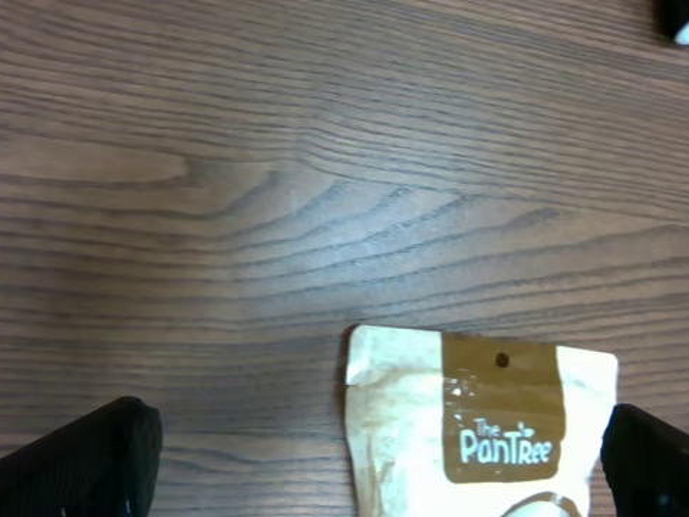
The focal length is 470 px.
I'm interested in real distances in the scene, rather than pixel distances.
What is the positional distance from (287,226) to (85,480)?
0.150 metres

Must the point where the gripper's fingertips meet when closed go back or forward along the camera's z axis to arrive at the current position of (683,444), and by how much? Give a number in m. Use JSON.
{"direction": "back", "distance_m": 0.025}

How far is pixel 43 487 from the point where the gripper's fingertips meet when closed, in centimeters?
5.5

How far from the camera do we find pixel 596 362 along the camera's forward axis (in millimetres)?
245

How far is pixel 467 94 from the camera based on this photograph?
9.16 inches

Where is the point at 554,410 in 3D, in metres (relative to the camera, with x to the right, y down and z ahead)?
(0.105, 0.075, 0.224)

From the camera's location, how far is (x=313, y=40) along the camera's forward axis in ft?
0.720

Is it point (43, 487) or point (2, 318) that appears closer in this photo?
point (43, 487)

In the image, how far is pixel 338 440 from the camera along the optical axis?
22.4 cm

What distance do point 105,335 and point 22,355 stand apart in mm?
32

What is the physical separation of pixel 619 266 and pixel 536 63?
12.0cm

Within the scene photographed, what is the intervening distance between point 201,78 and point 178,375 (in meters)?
0.132

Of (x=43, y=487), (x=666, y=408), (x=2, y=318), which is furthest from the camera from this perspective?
(x=666, y=408)

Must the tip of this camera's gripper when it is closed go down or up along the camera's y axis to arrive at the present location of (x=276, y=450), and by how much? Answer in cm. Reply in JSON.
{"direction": "down", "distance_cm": 5.5}

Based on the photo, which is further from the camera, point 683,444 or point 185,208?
point 185,208

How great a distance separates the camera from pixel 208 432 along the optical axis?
0.700ft

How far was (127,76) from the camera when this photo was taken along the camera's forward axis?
8.11 inches

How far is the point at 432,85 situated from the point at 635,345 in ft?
0.600

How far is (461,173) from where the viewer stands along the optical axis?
0.764 feet

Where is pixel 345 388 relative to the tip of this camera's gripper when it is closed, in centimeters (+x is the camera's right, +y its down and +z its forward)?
(-0.5, 2.8, 12.9)

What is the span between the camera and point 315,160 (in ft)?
0.722

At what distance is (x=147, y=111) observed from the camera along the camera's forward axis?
0.681 ft

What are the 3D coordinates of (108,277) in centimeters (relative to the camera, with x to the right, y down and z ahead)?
(-10.0, 0.8, 20.6)

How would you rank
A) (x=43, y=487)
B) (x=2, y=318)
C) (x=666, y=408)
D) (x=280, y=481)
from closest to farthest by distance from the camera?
(x=43, y=487), (x=2, y=318), (x=280, y=481), (x=666, y=408)

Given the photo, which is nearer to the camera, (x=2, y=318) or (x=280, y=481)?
(x=2, y=318)

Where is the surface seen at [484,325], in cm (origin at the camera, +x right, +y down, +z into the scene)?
(7.2, 3.4, 23.6)

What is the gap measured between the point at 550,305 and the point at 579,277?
23mm
